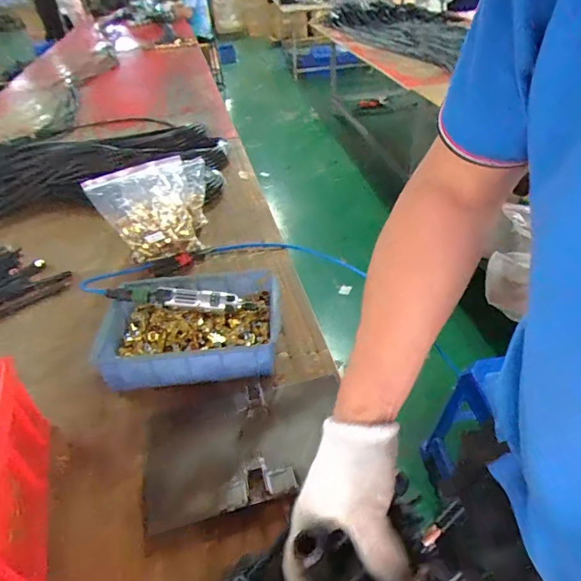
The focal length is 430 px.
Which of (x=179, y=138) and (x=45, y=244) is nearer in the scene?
(x=45, y=244)

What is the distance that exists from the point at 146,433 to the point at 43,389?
0.20m

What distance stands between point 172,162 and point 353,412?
2.345 ft

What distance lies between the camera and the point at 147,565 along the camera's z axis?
502 mm

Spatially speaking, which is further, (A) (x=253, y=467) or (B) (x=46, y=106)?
(B) (x=46, y=106)

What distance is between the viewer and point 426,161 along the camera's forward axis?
1.322 feet

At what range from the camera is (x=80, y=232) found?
1.06 meters

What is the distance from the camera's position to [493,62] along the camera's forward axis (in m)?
0.30

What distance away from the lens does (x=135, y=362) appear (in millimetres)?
670

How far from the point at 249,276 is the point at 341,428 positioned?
511mm

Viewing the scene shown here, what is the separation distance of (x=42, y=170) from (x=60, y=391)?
33.20 inches

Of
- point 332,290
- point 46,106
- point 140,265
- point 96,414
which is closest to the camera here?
point 96,414

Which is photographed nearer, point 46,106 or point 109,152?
point 109,152

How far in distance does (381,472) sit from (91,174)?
1302mm

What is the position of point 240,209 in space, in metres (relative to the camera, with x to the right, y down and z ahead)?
(-0.141, -0.227, 1.203)

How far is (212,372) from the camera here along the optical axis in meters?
0.69

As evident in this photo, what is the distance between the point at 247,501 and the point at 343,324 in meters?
1.44

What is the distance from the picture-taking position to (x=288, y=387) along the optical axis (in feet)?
2.23

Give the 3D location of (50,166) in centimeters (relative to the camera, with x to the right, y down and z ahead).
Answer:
(-71.7, -37.1, 127.8)

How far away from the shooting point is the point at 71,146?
1.31 m

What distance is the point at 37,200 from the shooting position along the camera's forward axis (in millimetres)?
1256

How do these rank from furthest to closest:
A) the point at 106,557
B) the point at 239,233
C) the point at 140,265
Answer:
the point at 239,233
the point at 140,265
the point at 106,557

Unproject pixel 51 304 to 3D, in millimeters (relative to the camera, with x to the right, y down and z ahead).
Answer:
(-500, 30, 894)
